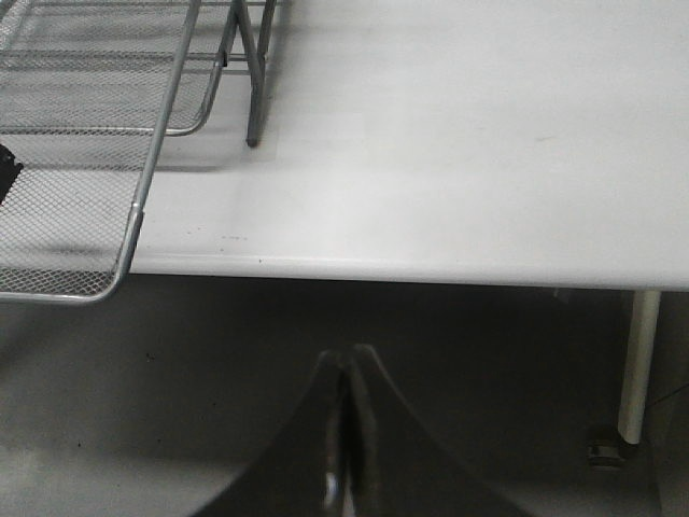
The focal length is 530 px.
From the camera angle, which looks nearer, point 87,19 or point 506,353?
point 87,19

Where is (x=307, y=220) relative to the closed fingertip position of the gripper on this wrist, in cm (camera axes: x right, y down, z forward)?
(-2.9, -5.2, 29.9)

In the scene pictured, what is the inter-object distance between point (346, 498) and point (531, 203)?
0.367m

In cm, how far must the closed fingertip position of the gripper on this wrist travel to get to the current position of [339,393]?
2.6

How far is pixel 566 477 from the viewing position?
86.9cm

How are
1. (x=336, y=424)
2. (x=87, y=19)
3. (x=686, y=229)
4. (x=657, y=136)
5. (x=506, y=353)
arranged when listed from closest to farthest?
(x=336, y=424) < (x=686, y=229) < (x=657, y=136) < (x=87, y=19) < (x=506, y=353)

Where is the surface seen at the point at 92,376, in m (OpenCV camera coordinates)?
(-0.487, 0.255, 1.045)

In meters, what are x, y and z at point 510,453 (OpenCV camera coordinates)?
(0.285, 0.349, 0.896)

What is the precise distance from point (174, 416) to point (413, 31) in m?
0.807

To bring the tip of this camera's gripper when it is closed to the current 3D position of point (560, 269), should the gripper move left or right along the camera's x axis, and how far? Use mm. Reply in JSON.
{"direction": "right", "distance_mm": 154}

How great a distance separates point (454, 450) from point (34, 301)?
783 millimetres

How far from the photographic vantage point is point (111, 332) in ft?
3.550

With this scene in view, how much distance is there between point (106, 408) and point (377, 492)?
108.9 centimetres

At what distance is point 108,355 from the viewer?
106.0 centimetres

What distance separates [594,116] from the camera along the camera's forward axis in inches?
17.65

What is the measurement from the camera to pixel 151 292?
1076mm

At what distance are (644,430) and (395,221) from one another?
62.2 centimetres

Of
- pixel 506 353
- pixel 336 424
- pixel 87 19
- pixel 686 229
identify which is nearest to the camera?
pixel 336 424

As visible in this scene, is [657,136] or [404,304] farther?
[404,304]

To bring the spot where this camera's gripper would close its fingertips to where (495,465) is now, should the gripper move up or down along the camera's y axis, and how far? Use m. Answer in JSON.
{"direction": "down", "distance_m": 0.335}

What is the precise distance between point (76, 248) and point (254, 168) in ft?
0.498

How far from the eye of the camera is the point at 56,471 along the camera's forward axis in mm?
974

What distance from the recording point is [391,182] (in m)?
0.429

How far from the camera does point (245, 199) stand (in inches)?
16.90

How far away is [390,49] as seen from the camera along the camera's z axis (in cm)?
50.6

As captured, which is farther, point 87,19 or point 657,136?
point 87,19

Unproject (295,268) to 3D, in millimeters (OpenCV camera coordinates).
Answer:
(-34, 17, 399)
